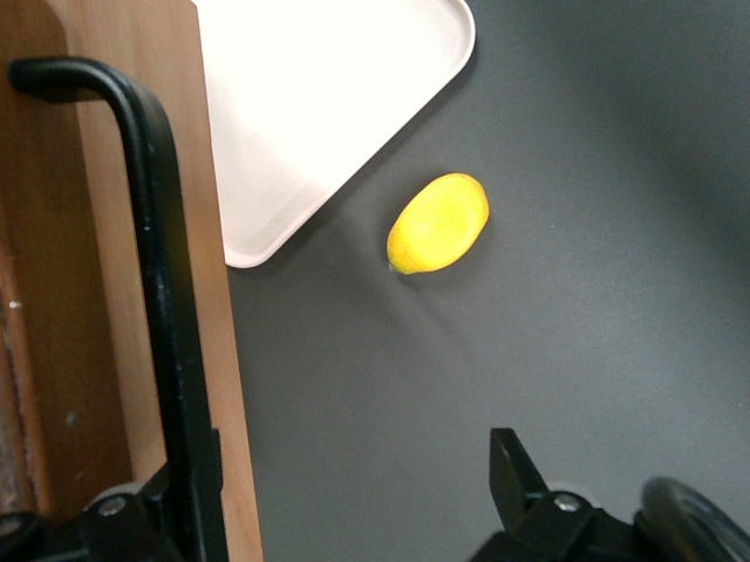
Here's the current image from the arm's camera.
How big is the gap between the gripper tips and the black bar handle at [164, 316]?
A: 2.6cm
B: 4.6cm
C: 13.6cm
D: 7.9cm
D: 7.9cm
How big is the gap between the gripper tips and the lemon at [440, 223]?
A: 19.3cm
B: 31.5cm
A: 19.3cm
